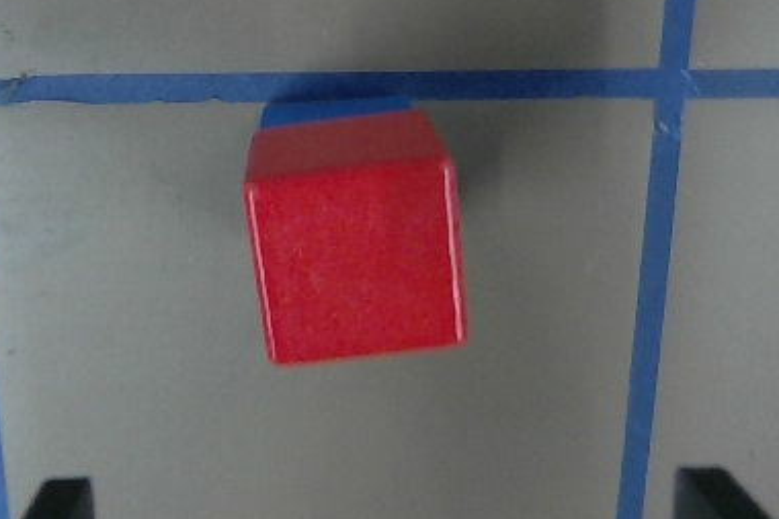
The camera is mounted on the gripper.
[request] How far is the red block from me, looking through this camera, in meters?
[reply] 0.228 meters.
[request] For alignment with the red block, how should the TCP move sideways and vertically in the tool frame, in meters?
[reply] 0.002 meters to the left; 0.038 meters up.
